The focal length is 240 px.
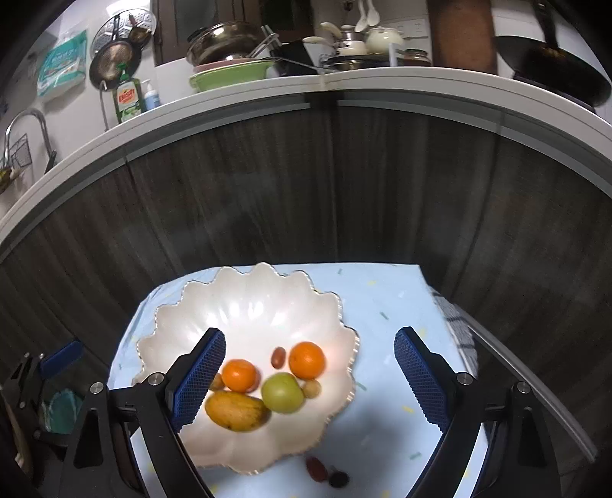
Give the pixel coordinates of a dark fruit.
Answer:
(338, 479)

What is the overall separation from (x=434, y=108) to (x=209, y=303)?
450 mm

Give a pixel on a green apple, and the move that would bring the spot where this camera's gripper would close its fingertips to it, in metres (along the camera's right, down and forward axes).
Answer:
(282, 392), offset (-0.029, 0.097, 0.089)

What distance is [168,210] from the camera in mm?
406

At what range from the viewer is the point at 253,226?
0.536 metres

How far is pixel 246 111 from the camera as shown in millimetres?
382

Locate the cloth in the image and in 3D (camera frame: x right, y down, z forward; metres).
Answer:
[386, 306], at (0.119, 0.065, 0.344)

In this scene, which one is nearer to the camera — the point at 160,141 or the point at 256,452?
the point at 256,452

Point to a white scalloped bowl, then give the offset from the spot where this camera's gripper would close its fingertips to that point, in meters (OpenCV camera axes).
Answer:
[236, 306], offset (-0.112, 0.029, 0.216)

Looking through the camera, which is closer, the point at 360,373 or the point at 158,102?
the point at 360,373

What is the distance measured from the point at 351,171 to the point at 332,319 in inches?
14.16

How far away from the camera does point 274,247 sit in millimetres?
600

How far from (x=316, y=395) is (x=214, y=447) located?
0.137m

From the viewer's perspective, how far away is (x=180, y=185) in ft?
1.297

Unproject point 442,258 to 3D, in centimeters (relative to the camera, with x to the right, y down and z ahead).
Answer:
(23.7, -0.9, 37.3)

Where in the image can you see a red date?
[316,468]

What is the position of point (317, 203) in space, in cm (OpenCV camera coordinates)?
(2.0, -15.6, 59.5)

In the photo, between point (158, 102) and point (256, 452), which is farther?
point (158, 102)

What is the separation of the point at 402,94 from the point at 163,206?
481mm

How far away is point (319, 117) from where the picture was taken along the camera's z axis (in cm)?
46.4

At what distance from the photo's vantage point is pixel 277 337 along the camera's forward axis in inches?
12.66

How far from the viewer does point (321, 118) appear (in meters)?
0.468

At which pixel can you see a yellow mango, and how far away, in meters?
[236, 411], 0.211 meters
